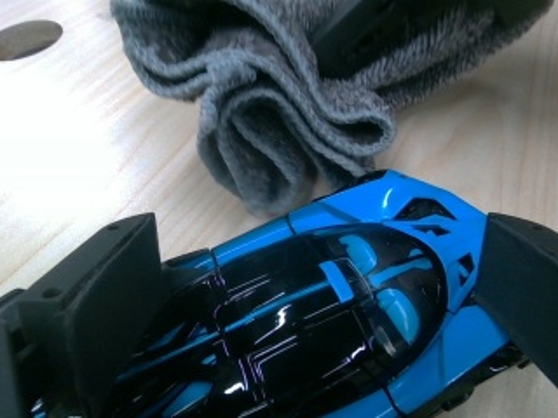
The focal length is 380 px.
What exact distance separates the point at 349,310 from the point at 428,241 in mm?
35

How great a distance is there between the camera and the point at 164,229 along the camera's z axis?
147 mm

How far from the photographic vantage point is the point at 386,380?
0.281 feet

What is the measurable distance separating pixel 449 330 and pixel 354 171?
0.191ft

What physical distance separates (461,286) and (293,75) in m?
0.075

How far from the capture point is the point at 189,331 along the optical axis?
7.9cm

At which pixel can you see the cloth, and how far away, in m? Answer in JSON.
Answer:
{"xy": [288, 114], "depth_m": 0.119}

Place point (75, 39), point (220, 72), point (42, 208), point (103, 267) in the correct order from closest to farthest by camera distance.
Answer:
point (103, 267), point (220, 72), point (42, 208), point (75, 39)

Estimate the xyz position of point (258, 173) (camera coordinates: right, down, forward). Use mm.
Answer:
(-7, -12, 131)

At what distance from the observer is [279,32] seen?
0.360 ft

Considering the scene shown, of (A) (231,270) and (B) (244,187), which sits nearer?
(A) (231,270)

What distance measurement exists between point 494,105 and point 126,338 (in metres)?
0.184

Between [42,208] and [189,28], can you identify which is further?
[42,208]

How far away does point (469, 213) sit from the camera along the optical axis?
0.346ft

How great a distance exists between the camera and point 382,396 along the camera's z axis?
8.5 cm

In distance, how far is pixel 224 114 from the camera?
0.382 ft

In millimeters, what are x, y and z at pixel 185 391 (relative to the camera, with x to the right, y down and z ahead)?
(-18, 35, 73)

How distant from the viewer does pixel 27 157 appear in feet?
0.576
